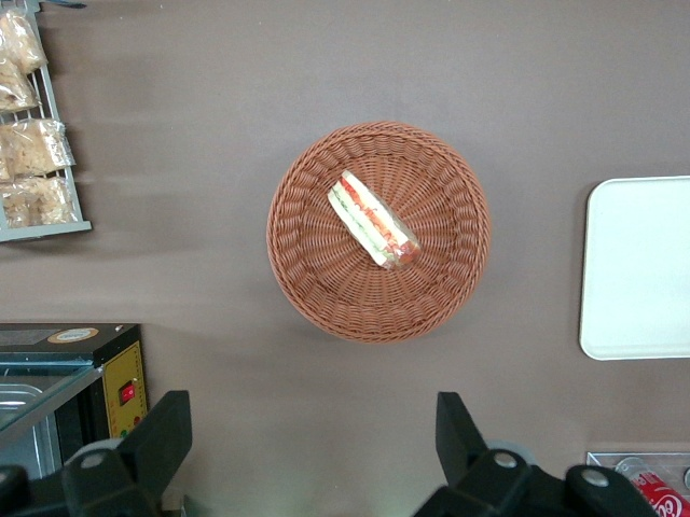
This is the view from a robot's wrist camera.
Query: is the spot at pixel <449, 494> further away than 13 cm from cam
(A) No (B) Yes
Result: (A)
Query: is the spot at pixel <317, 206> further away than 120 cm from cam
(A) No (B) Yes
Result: (A)
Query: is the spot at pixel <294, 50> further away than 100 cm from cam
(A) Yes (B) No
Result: (B)
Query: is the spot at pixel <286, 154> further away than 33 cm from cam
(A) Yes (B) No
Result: (A)
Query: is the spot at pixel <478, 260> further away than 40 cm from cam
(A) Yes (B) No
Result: (A)
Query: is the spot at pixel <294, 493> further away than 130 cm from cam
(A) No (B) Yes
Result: (A)
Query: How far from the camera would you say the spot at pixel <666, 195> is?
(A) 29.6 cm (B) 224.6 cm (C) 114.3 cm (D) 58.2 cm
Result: (D)
